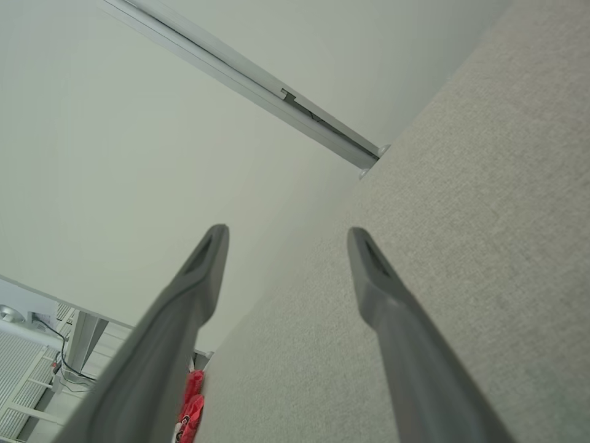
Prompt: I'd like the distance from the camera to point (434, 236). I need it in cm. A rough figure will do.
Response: ~24 centimeters

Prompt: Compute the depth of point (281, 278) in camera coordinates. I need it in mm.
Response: ~500 millimeters

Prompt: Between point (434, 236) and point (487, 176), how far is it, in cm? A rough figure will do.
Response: ~6 centimeters

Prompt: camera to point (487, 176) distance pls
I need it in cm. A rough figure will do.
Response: ~22 centimeters

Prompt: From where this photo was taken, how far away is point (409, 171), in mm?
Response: ~314 millimeters

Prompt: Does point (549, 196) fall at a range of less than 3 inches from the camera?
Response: Nope

